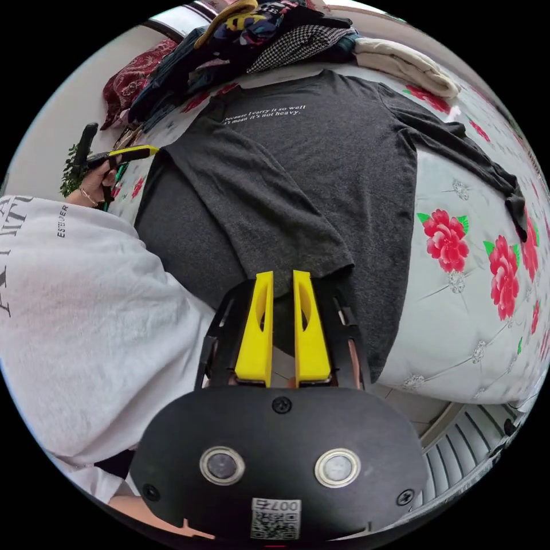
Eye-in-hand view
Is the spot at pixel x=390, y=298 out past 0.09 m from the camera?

yes

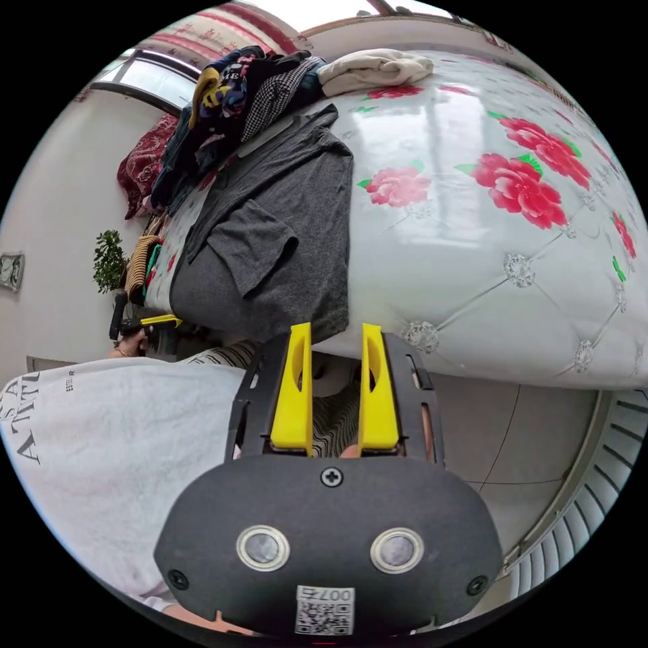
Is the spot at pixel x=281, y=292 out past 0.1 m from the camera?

yes

